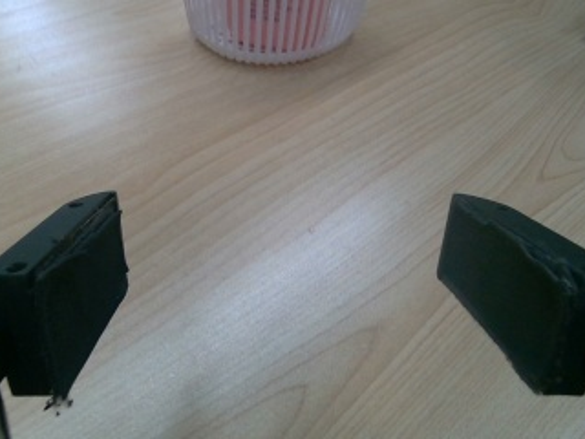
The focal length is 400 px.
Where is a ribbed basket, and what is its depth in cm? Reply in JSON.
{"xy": [276, 28], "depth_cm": 24.3}
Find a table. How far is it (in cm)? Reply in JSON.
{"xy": [255, 227], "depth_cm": 19.5}
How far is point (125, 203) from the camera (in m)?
0.199
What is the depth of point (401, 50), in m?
0.291
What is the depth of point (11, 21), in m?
0.290
